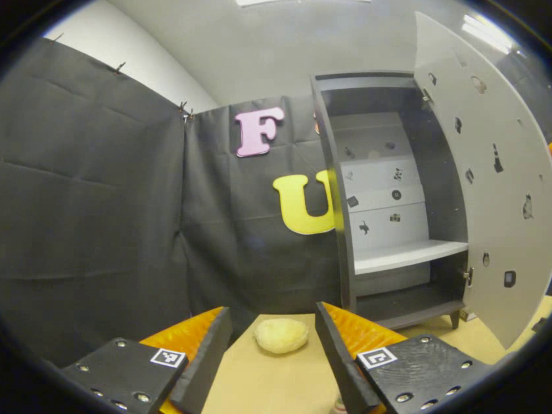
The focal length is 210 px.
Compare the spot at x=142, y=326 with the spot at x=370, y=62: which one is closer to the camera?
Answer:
The spot at x=142, y=326
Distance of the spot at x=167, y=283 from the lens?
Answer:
84.9 centimeters
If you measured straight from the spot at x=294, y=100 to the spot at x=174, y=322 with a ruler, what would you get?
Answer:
155.2 centimeters
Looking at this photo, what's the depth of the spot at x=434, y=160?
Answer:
55.9 centimeters
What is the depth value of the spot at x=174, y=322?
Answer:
78.4 centimeters
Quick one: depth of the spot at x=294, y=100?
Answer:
114.0 centimeters
